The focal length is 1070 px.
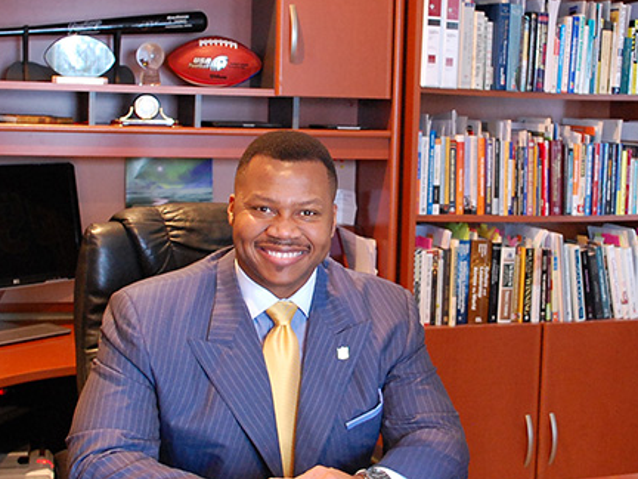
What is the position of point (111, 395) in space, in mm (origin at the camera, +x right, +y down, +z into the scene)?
(-357, 267, 1859)

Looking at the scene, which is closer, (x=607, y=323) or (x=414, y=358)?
(x=414, y=358)

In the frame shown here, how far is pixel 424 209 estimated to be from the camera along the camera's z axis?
3443 millimetres

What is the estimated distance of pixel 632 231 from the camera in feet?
11.9

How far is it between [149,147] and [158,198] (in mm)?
294

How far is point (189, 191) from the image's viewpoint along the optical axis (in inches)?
140

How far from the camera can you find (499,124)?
357 cm

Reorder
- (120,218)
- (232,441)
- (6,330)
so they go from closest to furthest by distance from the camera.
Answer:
(232,441)
(120,218)
(6,330)

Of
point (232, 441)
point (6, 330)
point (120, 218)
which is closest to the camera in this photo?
point (232, 441)

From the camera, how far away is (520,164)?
3.53 m

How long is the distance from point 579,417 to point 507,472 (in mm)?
312

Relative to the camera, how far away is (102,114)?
11.2ft

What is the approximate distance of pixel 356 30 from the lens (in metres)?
3.34

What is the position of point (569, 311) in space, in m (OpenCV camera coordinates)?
(0.85, 0.24, 3.60)

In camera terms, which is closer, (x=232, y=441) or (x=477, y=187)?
(x=232, y=441)

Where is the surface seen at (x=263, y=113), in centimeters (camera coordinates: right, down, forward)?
(-19, -43, 361)

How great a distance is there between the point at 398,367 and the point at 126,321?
1.71ft

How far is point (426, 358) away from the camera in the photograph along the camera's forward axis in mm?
2112

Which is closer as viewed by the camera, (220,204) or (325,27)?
(220,204)

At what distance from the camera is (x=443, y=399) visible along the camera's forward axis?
6.76 ft

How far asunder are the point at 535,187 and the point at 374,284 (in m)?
1.59

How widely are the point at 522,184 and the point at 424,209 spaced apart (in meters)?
0.36

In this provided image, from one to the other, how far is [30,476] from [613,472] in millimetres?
1939
